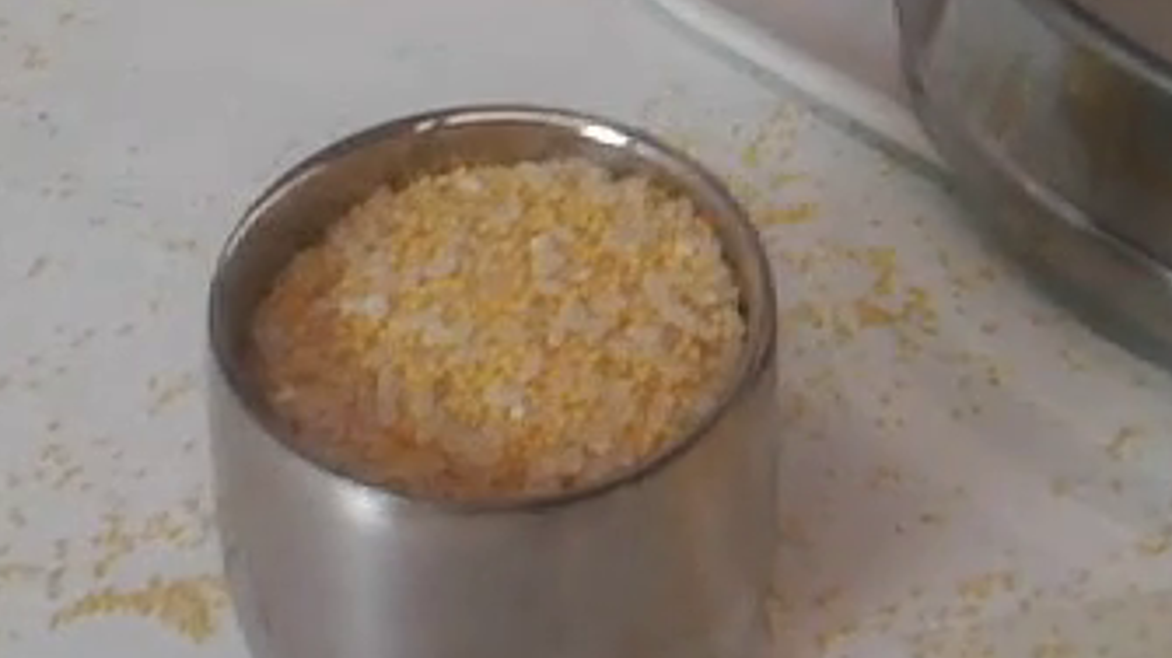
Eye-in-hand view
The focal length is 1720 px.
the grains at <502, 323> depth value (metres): 0.205
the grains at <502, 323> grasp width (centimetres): 5.9
